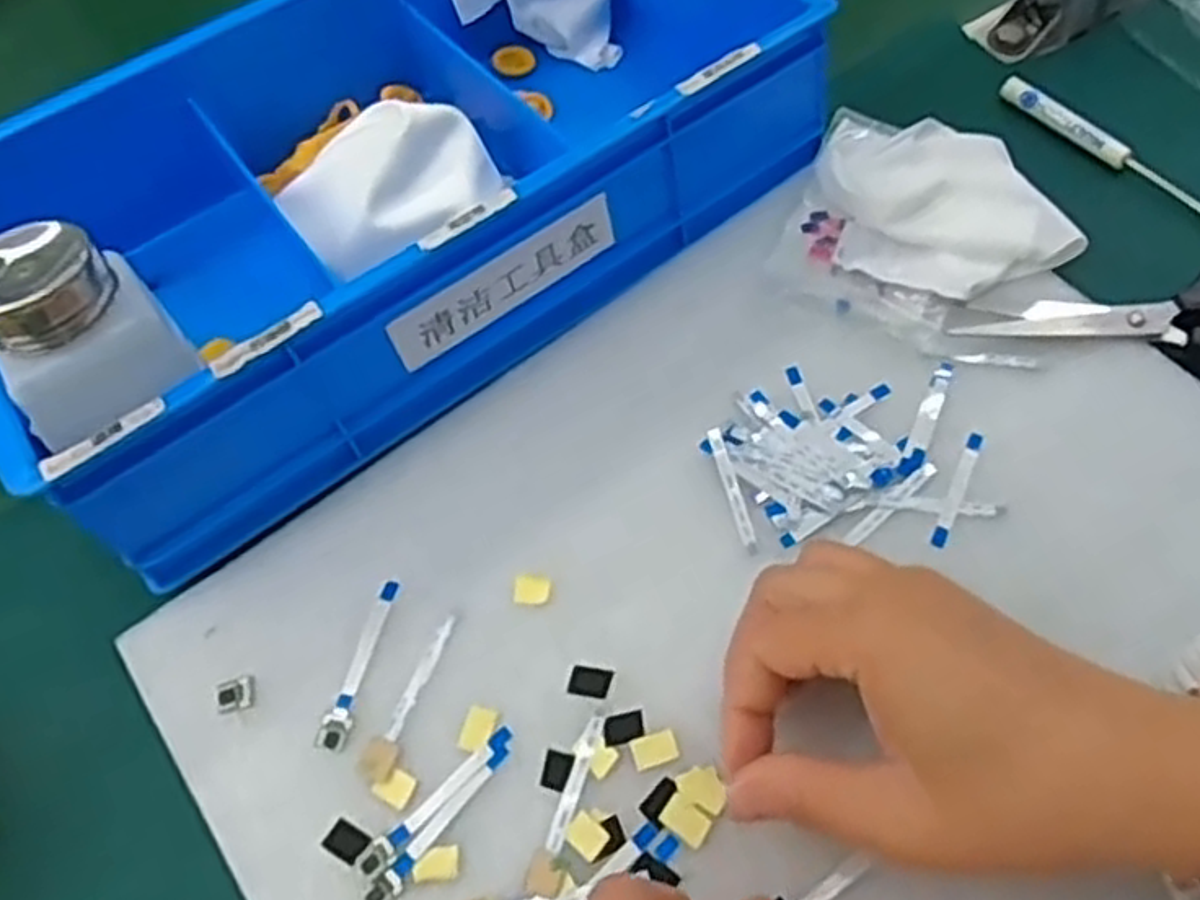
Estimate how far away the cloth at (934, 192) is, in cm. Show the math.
Endpoints: (815, 177), (1087, 246)
Real span ≈ 12.3 cm
Span in the image = √((1087 − 815)² + (246 − 177)²) = 281 px
Focal length ≈ 1040 px
Depth = focal length × real span ÷ span in the image = 1040 × 12.3 ÷ 281 = 45.5 cm
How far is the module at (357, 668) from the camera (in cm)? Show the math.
Endpoints: (397, 579), (326, 750)
Real span ≈ 6.5 cm
Span in the image = √((397 − 326)² + (750 − 579)²) = 185 px
Depth = focal length × real span ÷ span in the image = 1040 × 6.5 ÷ 185 = 36.5 cm
